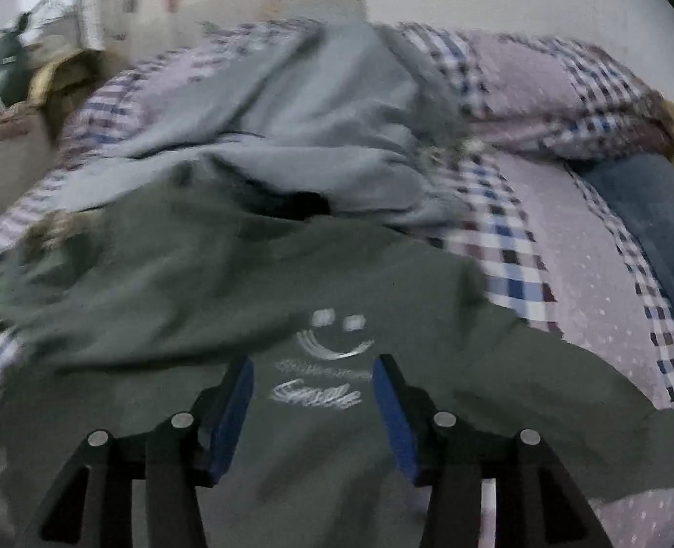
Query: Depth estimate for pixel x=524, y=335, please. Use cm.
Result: 25.3 cm.
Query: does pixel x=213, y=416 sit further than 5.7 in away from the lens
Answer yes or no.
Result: No.
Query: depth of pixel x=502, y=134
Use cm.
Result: 52.6 cm.
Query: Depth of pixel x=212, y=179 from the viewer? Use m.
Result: 0.282 m.
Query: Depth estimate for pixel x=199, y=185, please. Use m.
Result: 0.274 m.
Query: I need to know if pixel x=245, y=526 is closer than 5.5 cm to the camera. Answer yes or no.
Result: No.
